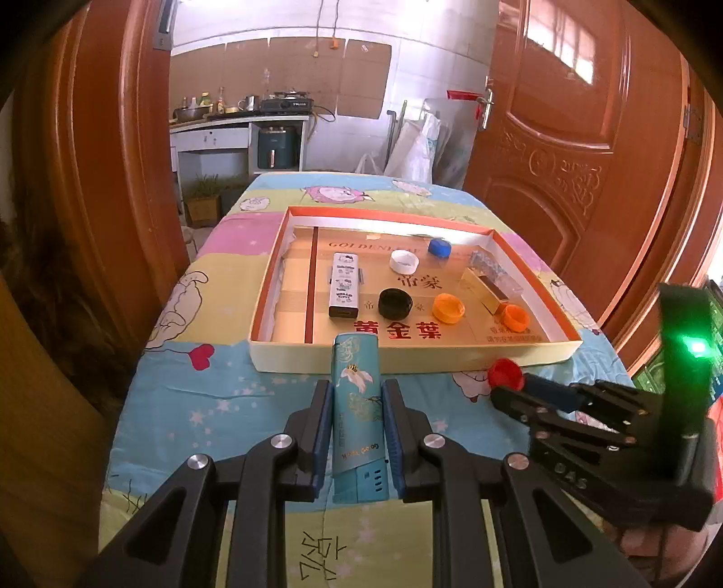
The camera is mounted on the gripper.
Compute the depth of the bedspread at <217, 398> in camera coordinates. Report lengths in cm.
16.3
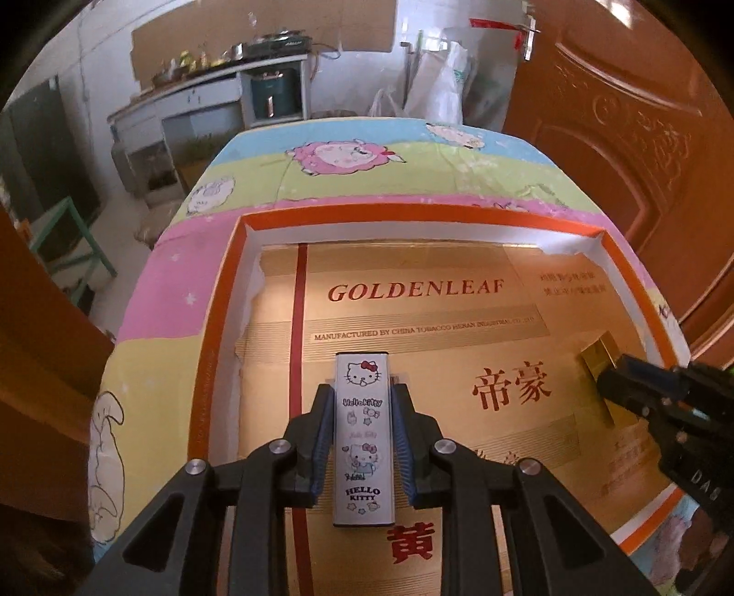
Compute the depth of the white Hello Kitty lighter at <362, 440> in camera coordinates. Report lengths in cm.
10.5
